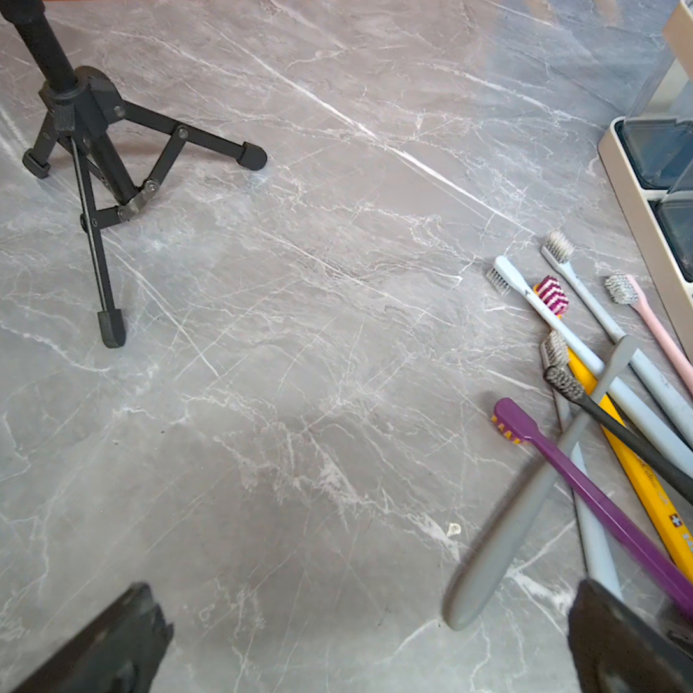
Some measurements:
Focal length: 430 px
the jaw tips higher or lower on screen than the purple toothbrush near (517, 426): lower
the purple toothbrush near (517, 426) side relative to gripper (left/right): right
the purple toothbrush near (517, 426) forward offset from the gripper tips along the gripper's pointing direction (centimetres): 13.6
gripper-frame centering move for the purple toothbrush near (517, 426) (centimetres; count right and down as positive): (8.4, 5.0)
